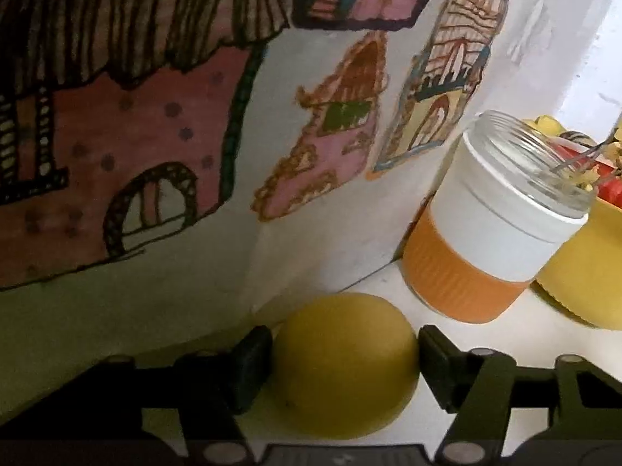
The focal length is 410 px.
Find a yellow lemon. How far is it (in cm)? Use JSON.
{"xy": [345, 374], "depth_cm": 12.6}
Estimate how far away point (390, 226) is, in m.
0.224
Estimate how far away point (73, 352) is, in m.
0.090
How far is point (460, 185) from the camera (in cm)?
20.2
